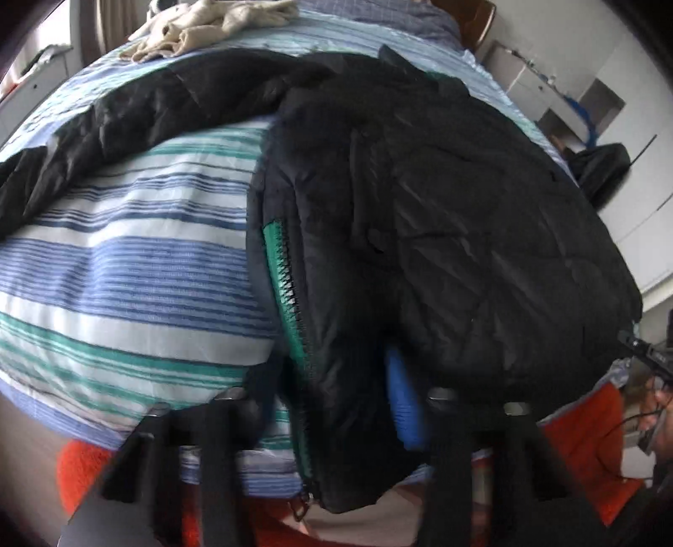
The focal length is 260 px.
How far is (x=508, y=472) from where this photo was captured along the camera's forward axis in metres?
0.041

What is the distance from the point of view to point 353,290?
10.2 centimetres

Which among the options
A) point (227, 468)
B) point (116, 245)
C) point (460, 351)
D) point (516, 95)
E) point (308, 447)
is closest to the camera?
point (227, 468)

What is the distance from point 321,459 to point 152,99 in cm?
31.5

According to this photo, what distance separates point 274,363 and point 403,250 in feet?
0.261

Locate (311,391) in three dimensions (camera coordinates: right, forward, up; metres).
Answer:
(-0.009, 0.091, -0.042)

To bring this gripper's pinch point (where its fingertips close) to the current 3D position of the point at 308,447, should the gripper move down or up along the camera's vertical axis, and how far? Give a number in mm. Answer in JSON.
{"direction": "down", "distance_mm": 28}

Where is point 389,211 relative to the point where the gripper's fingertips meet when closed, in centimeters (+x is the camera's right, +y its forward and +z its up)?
(2.9, 0.2, 7.1)

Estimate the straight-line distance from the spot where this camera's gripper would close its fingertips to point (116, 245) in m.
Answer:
0.172

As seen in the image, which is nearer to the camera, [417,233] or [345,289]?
[345,289]

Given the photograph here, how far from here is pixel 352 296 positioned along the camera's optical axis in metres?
0.100

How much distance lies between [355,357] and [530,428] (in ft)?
0.218

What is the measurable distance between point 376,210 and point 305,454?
0.117m

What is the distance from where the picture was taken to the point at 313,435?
85mm

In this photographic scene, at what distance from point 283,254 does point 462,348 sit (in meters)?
0.091

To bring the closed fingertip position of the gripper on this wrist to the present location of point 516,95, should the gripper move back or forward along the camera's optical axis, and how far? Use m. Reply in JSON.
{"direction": "forward", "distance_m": 0.990}

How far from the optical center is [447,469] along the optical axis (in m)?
0.043

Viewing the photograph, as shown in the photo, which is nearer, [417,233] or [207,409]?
[207,409]

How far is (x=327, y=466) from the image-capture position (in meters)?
0.079

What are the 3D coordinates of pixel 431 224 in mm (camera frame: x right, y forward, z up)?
(52, 132, 31)

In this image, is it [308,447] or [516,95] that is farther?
[516,95]

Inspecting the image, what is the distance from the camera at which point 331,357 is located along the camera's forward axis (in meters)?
0.092

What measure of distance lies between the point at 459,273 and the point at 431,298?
0.021 meters

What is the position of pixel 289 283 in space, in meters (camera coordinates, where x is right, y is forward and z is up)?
(-0.018, 0.103, -0.001)

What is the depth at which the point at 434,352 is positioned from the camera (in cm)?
10.8

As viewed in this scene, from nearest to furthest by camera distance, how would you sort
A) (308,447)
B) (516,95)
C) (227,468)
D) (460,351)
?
(227,468) → (308,447) → (460,351) → (516,95)

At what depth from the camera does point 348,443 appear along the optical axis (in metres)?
0.085
